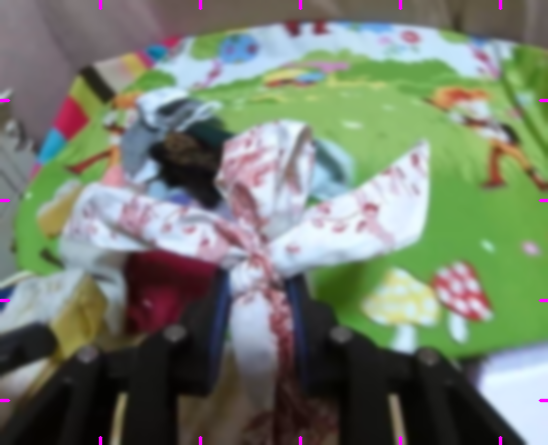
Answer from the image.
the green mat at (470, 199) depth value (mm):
255
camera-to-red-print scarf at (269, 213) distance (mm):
116
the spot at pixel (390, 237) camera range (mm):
110
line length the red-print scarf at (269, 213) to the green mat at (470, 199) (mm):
248
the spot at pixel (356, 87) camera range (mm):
438
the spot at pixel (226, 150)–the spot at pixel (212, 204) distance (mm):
161
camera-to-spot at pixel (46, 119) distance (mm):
582
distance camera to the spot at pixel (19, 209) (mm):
329
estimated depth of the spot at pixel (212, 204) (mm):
279
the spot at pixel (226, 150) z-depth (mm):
123
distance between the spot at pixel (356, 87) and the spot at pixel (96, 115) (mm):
472
